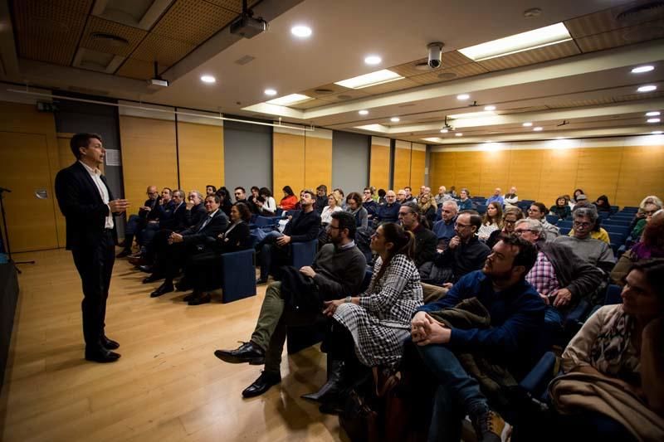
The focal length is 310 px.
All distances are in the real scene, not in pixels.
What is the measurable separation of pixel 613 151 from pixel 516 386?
1297cm

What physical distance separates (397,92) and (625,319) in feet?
19.3

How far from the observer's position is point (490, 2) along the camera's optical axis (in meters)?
2.68

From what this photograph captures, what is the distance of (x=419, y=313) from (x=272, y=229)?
4.37m

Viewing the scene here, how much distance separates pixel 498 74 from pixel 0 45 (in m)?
6.90

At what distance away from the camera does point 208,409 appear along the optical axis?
2.11 metres

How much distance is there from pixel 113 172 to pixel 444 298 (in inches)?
296

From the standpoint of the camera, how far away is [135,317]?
3.42 meters

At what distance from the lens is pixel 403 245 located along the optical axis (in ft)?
6.67

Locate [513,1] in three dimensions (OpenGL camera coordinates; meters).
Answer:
(1.54, 1.87, -2.64)

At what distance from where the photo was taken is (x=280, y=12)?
293cm

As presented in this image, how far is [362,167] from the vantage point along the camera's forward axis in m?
11.9

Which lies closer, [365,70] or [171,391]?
[171,391]

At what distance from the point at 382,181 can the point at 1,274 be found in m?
11.1

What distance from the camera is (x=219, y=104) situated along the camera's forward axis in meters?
7.04

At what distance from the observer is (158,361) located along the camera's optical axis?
2.63 meters

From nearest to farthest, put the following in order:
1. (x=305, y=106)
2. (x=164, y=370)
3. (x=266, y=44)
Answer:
1. (x=164, y=370)
2. (x=266, y=44)
3. (x=305, y=106)

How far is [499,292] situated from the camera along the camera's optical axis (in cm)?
173

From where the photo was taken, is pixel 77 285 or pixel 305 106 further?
pixel 305 106

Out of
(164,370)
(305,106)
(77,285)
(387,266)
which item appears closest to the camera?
(387,266)

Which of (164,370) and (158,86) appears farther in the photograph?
(158,86)

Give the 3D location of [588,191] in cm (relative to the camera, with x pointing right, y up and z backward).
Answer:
(912, 106, -1106)

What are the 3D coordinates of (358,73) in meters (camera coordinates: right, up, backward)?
(0.39, 2.18, -4.59)
